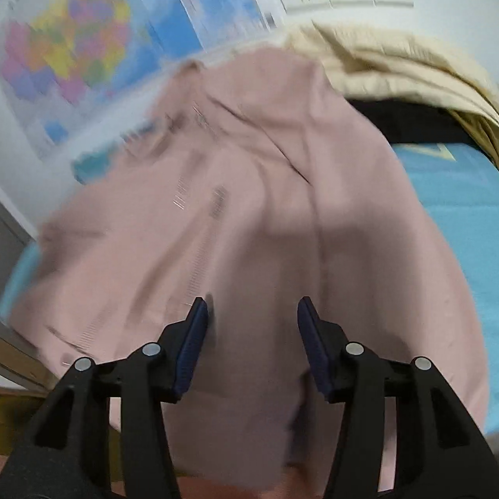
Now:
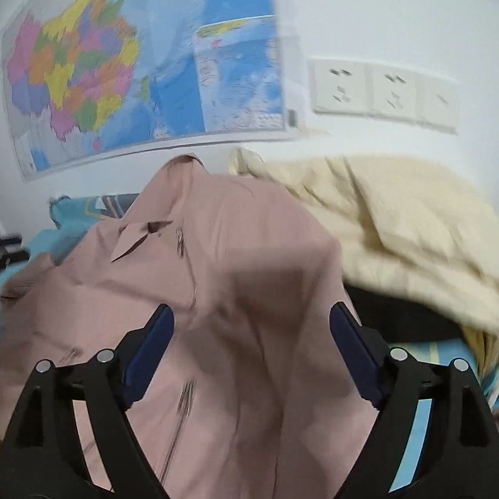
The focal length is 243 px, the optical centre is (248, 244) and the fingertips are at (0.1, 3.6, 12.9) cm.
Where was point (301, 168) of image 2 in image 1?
[284, 42]
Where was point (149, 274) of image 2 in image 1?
[178, 160]
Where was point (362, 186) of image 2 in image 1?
[328, 30]
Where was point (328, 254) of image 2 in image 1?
[311, 69]
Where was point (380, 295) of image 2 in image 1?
[371, 100]
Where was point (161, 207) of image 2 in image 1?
[178, 104]
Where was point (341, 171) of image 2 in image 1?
[312, 31]
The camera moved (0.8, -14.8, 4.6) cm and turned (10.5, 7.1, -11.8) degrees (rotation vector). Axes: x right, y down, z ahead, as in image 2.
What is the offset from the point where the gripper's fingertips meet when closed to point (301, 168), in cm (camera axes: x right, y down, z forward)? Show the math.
Match in image 1: (284, 42)
Lens distortion: too large to triangulate
Depth by eye ≈ 25.3 cm
Right of the camera ≈ 5.8 cm
Down from the camera ≈ -8.3 cm
From the fingertips = (right, down, depth) - fingertips = (5.8, -8.3, 25.3) - (0.1, 3.6, 12.9) = (5.7, -11.9, 12.4) cm
Between the fingers? no
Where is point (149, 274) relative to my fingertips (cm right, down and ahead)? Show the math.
Match in image 1: (178, 160)
Lens distortion: too large to triangulate
Depth by eye ≈ 29.0 cm
Right of the camera ≈ -12.7 cm
Down from the camera ≈ 3.9 cm
From the fingertips = (right, down, depth) - fingertips = (-12.7, 3.9, 29.0) - (0.1, 3.6, 12.9) = (-12.8, 0.3, 16.1) cm
Between the fingers? no
